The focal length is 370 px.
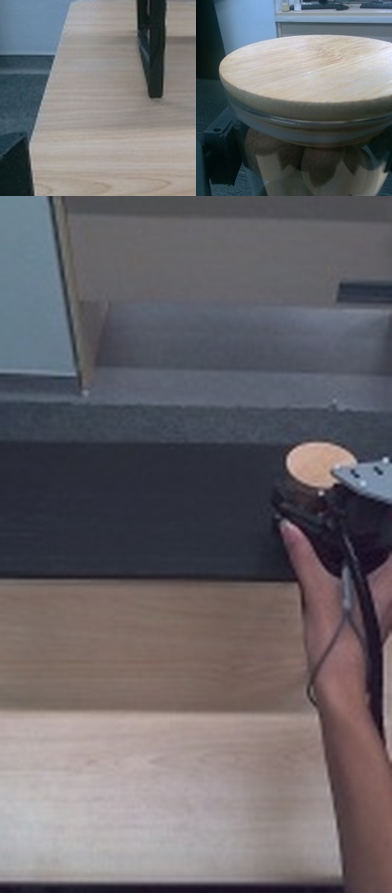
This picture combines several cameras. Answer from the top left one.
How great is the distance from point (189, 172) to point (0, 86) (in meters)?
1.608

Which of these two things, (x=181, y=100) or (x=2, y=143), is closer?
(x=2, y=143)

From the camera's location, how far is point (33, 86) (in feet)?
5.807

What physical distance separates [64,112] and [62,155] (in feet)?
0.205

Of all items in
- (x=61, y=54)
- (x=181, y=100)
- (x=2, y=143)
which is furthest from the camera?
(x=61, y=54)

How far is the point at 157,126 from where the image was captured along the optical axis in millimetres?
306

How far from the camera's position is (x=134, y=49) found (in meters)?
0.467

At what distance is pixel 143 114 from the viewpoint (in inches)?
12.76

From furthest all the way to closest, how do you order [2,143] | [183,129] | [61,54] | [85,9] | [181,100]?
[85,9]
[61,54]
[181,100]
[183,129]
[2,143]

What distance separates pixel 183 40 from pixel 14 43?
1470mm

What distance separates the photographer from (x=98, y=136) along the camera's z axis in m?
0.296

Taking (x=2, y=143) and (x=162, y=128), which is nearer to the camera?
(x=2, y=143)

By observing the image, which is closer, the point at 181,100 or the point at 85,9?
the point at 181,100

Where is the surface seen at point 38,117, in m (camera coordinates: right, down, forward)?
(-0.048, 0.017, 0.325)

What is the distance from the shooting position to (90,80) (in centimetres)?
38.9

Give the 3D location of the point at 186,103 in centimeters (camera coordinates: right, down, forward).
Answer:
(8.2, 0.5, 33.8)

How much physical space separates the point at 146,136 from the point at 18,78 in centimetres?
160.9

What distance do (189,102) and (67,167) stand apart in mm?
138

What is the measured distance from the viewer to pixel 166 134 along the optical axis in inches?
11.56

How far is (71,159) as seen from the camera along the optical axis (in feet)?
0.894

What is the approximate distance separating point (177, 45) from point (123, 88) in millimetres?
144

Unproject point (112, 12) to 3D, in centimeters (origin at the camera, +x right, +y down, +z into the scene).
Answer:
(2.6, -13.5, 61.0)

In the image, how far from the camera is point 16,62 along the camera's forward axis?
1.913 m
